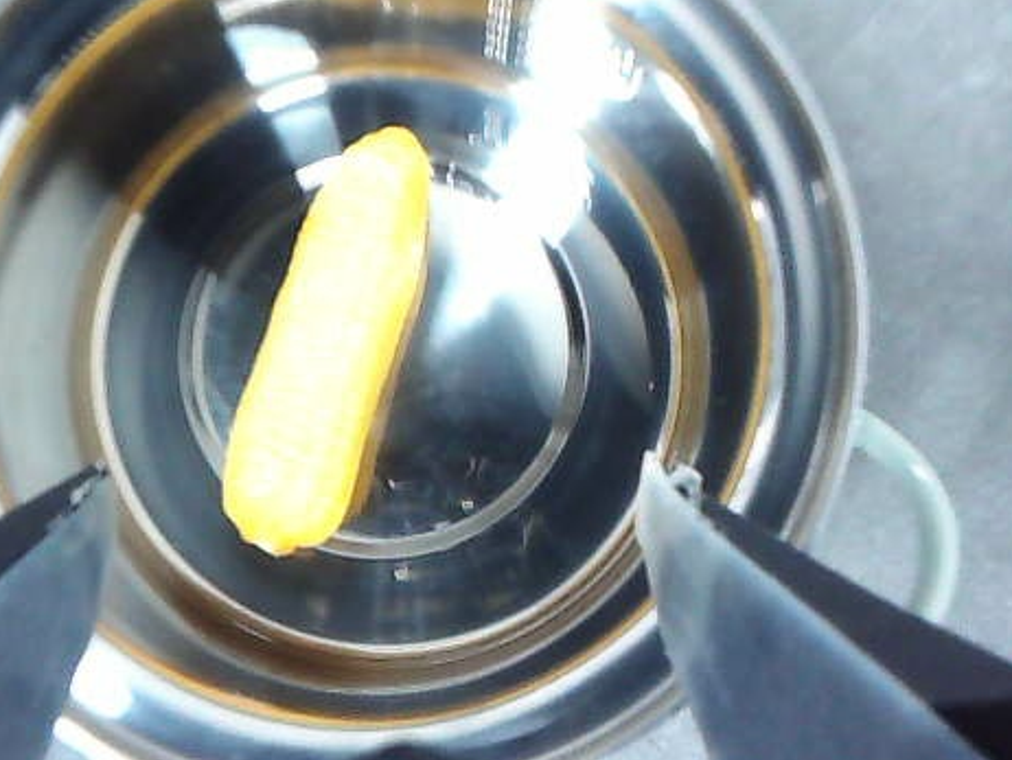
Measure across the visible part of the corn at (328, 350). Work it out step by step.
Real size ≈ 12.7 cm
Edges: (269, 550), (395, 128)
Size in pixels = √((395 - 269)² + (550 - 128)²) = 440 px
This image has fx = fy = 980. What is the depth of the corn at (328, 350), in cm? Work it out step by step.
Distance from the camera = focal length × real size / size in pixels = 980 × 12.7 / 440 = 28.3 cm
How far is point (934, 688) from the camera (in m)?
0.081
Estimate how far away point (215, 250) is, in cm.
33.9
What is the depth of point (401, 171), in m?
0.291
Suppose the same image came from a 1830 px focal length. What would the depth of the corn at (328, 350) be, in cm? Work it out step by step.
Distance from the camera = focal length × real size / size in pixels = 1830 × 12.7 / 440 = 52.8 cm
